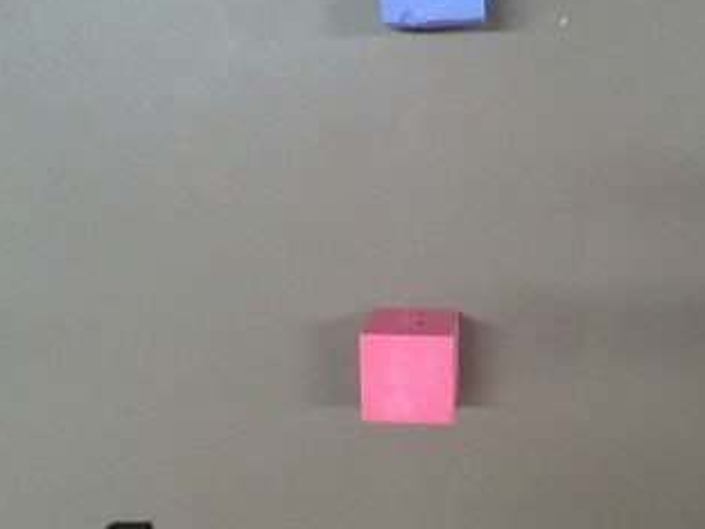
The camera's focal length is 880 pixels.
<question>the red-pink cube, width
1) 0.037m
2) 0.062m</question>
<answer>2</answer>
<question>Estimate how far from the lens the red-pink cube is.
1) 0.233m
2) 0.853m
3) 0.360m
4) 0.554m</question>
<answer>4</answer>
